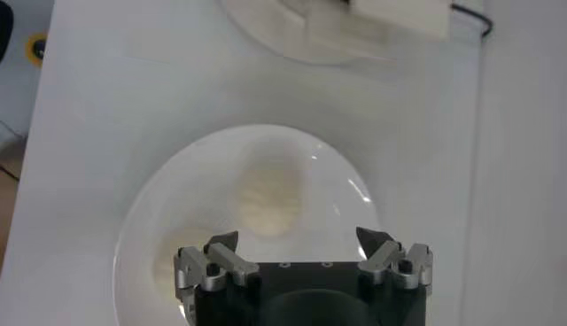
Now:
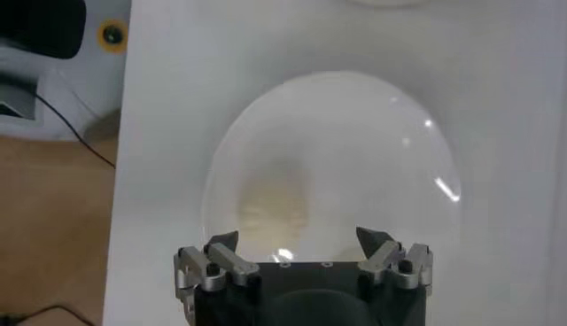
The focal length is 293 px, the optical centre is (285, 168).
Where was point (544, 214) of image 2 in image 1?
[456, 258]
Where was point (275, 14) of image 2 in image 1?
[206, 62]
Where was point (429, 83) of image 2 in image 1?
[355, 136]
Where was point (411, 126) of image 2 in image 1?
[336, 178]
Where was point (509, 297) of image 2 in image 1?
out of view
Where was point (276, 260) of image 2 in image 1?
hidden
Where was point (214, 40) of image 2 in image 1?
[140, 84]
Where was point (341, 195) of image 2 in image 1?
[267, 245]
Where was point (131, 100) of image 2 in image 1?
[38, 143]
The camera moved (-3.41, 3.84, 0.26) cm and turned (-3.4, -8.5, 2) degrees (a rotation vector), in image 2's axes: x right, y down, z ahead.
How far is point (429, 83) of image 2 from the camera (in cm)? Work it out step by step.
Match in image 1: (355, 136)
Lens distortion: small
With the camera's turn undone = (355, 136) rotated by (3.4, 8.5, -2) degrees = (402, 113)
Disparity in y = 113 - 83 = 30 px
Pixels from centre = 113 - 168 = -55 px
Depth = (focal length * move down - pixels from centre * move ahead) / disparity = (293 * 3.84 - (-55) * 0.26) / 30 = (1125.12 - (-14.3)) / 30 = 1139.42 / 30 = 38.0 cm
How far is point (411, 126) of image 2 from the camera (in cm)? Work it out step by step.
Match in image 1: (336, 178)
Lens distortion: small
With the camera's turn undone = (336, 178) rotated by (3.4, 8.5, -2) degrees = (382, 158)
Disparity in y = 158 - 126 = 32 px
Pixels from centre = 158 - 168 = -10 px
Depth = (focal length * move down - pixels from centre * move ahead) / disparity = (293 * 3.84 - (-10) * 0.26) / 32 = (1125.12 - (-2.6)) / 32 = 1127.72 / 32 = 35.2 cm
